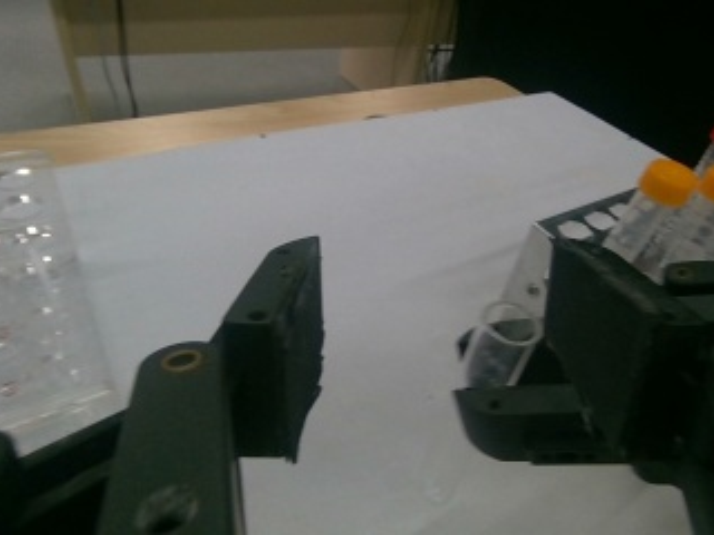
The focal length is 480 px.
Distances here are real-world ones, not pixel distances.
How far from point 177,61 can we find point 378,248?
2203mm

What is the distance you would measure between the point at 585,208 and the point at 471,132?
245 millimetres

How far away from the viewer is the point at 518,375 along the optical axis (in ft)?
0.474

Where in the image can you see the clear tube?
(498, 339)

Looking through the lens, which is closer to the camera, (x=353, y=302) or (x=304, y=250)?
(x=304, y=250)

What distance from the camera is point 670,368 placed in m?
0.069

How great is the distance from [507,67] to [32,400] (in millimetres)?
1511

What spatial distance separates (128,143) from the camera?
16.89 inches

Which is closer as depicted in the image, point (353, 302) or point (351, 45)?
point (353, 302)

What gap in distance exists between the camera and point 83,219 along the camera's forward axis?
0.318m

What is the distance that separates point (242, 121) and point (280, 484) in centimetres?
37.6

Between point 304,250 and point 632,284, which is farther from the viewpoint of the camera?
point 304,250

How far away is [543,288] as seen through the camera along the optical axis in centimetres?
25.7

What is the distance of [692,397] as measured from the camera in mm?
68

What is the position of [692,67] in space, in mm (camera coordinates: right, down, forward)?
(647, -385, 887)

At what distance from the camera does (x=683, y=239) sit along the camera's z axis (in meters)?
0.219

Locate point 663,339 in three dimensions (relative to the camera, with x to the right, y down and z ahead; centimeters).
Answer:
(4.5, 1.1, 6.8)

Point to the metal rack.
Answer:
(608, 217)

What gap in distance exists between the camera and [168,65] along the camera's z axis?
212.3 centimetres
